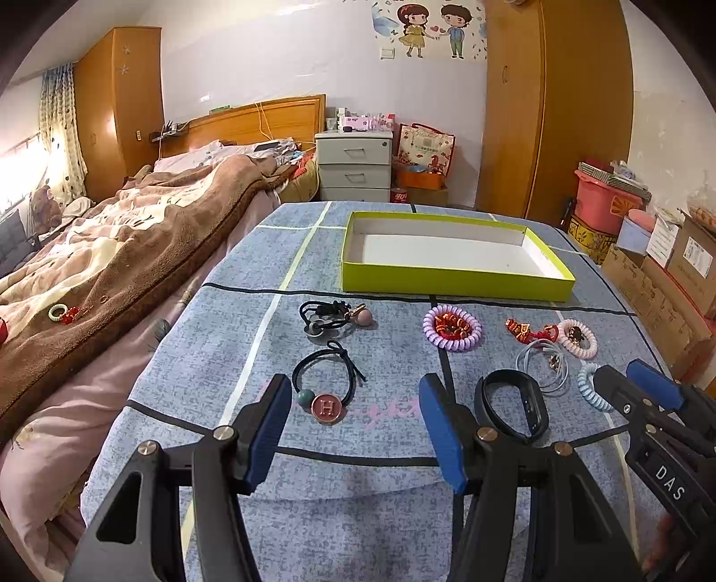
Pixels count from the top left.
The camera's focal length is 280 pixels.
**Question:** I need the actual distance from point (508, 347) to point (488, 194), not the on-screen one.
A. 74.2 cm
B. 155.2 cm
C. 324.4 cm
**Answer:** B

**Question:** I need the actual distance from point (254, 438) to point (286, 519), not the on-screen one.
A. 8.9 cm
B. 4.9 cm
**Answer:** A

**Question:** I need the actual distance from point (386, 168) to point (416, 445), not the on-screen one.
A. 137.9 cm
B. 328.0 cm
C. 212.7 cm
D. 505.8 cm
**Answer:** A

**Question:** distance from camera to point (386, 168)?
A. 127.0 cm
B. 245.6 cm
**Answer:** A

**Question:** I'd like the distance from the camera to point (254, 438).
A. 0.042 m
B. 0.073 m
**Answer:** B

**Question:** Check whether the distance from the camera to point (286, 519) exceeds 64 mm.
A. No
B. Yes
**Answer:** B

